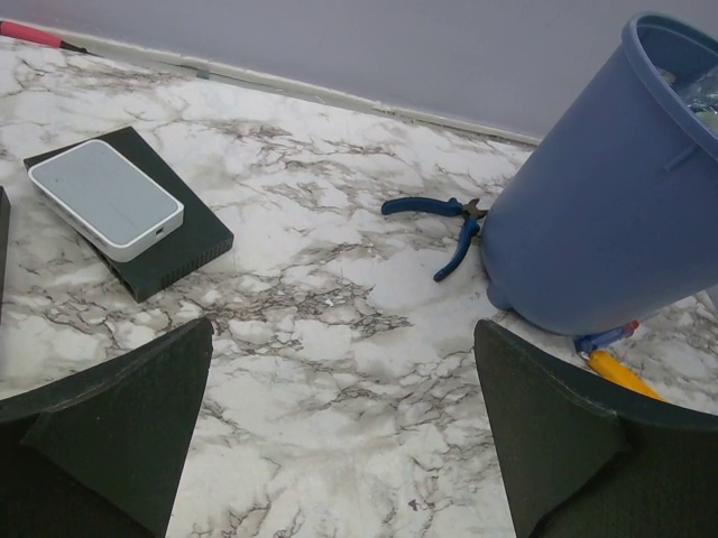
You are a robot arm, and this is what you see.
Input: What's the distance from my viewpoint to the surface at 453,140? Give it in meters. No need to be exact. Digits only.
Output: 0.66
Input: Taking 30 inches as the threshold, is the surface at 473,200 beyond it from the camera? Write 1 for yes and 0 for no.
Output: 0
